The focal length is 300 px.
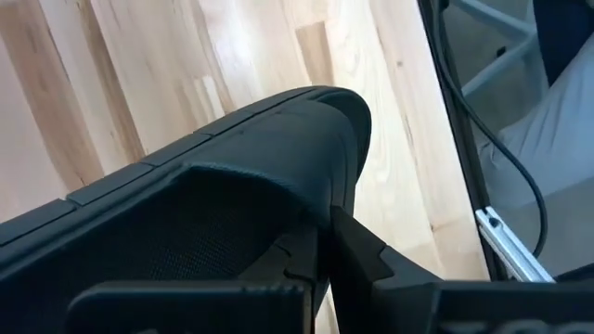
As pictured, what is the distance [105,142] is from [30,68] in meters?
0.097

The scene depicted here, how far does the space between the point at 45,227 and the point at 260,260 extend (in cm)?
5.4

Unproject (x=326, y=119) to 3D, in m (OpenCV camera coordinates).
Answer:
(0.012, -0.022, 0.133)

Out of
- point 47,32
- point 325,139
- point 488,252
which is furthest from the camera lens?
point 488,252

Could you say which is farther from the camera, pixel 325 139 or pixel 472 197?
pixel 472 197

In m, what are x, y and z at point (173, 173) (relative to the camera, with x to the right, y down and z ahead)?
(-0.038, 0.001, 0.090)

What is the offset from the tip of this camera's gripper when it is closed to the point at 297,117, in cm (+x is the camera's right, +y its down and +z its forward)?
(-1.1, -4.1, 1.7)

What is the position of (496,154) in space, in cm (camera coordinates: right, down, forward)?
(23.9, -1.8, 36.1)

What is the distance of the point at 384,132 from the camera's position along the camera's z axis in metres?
0.322

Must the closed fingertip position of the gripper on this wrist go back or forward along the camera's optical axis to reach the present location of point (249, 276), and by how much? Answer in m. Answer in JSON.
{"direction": "back", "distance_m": 0.050}

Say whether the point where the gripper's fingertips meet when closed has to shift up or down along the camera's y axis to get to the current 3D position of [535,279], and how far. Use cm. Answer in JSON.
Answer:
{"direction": "down", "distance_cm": 9.6}

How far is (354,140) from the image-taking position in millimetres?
145

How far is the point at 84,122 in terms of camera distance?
0.969 ft

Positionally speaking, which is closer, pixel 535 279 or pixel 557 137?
pixel 535 279

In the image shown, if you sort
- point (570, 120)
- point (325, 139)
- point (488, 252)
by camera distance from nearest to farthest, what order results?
point (325, 139), point (488, 252), point (570, 120)

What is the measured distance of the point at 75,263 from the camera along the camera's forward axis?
0.074 metres

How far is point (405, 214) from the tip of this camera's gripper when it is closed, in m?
0.249

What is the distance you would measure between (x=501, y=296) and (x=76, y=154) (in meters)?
0.360

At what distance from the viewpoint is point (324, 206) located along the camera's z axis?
0.099 m

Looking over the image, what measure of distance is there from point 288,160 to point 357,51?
253 mm

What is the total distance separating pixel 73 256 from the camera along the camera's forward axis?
0.074 m

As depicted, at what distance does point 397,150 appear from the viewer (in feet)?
1.066

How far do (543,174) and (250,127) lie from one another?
671 millimetres

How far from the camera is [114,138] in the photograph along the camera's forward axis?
0.299 m

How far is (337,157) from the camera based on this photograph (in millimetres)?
124

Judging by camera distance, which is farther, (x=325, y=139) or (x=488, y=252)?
(x=488, y=252)

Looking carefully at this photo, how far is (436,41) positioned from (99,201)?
0.336m
